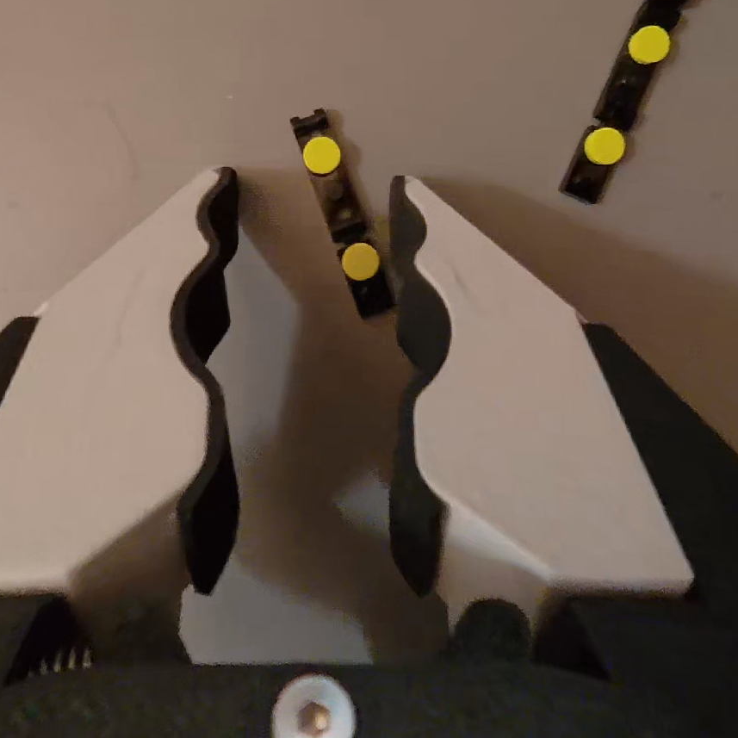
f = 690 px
The estimated depth of the spot at (x=163, y=555) from the camera is 71 mm.
The slim studded black strip located at (x=341, y=213) appears at a camera distance of 149 mm.
From the viewpoint of this photo, the spot at (x=288, y=478) is 160 mm away.
The camera sees the spot at (x=167, y=512) at a depth of 71 mm.
The spot at (x=575, y=529) appears at a camera distance of 73 mm.
